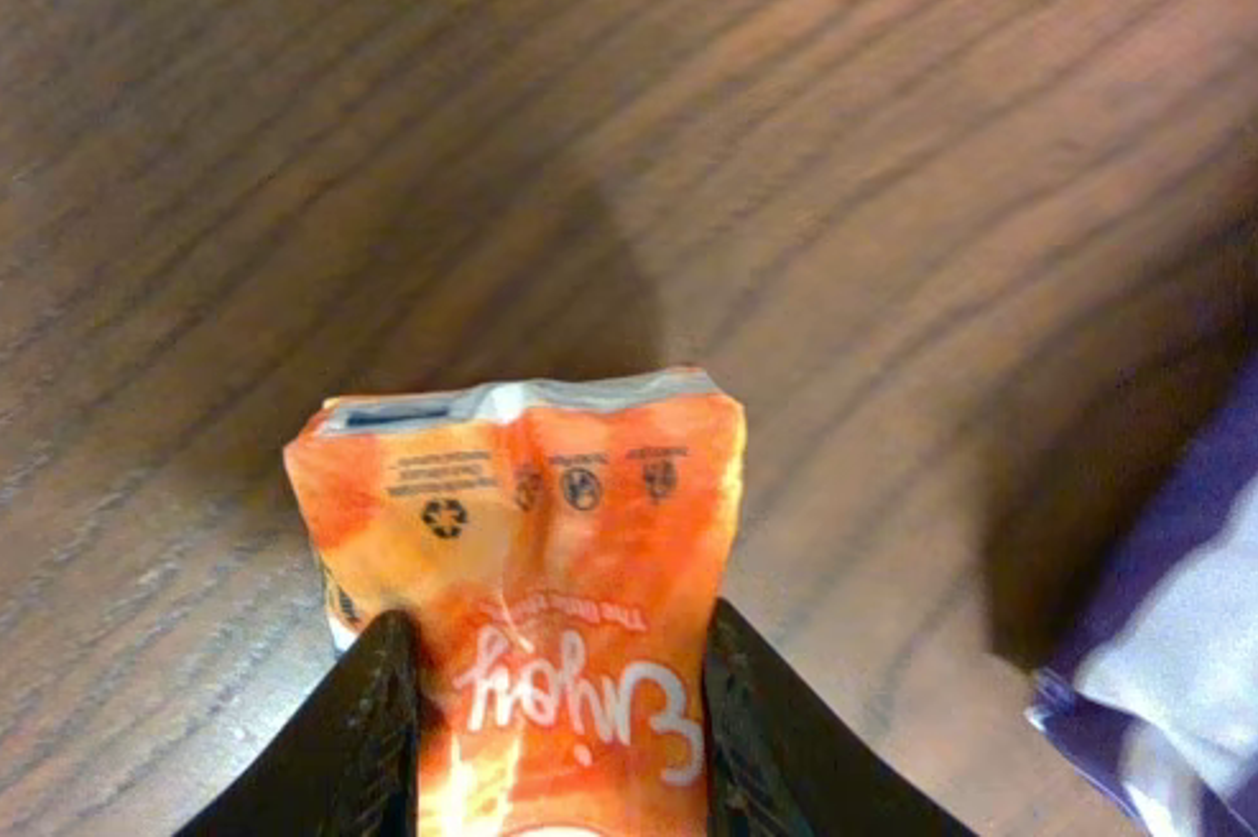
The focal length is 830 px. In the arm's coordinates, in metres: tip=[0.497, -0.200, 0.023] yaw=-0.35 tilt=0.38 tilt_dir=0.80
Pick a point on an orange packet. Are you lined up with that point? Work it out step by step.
Orange packet: at (519, 506)
Spot straight below the gripper: (534, 678)
Error right in the image: about -0.004 m
Error up in the image: about 0.022 m
Image right, in the arm's axes = (cos(yaw), sin(yaw)) = (cos(-0.35), sin(-0.35)) = (0.939, -0.343)
Image up, in the arm's axes = (-sin(yaw), cos(yaw)) = (0.343, 0.939)
Move = error right * image right + error up * image up = -0.004 * (0.939, -0.343) + 0.022 * (0.343, 0.939) = (0.004, 0.022) m
Target = tip + move = (0.497, -0.200) + (0.004, 0.022) = (0.501, -0.178) m
Distance to move = sqrt(0.004^2 + 0.022^2) = 0.022 m
Lined up (within 0.02 m)? 0.022 >= 0.02, so no
